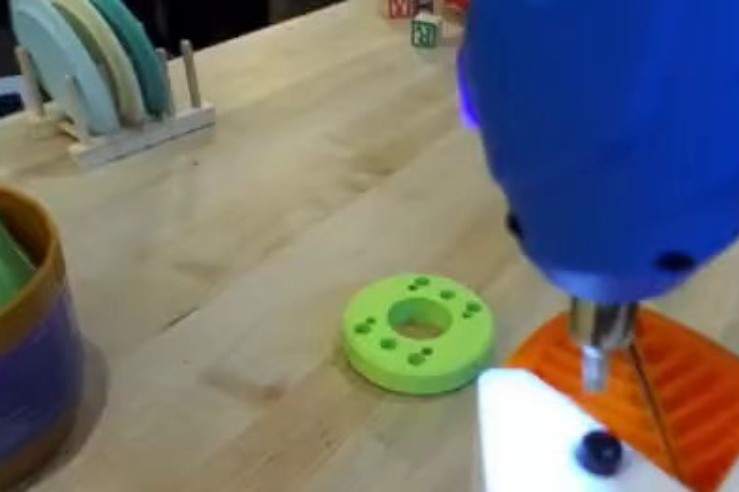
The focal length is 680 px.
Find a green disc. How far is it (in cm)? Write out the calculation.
Position in the image: (415, 316)
Edges: (344, 334), (492, 334)
Span in the image = 492 - 344 = 148 px
Real span ≈ 8.4 cm
Distance = focal length * real span / span in the image = 680 * 8.4 / 148 = 38.6 cm
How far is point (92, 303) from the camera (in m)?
0.414
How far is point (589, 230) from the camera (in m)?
0.100
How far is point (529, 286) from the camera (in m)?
0.464
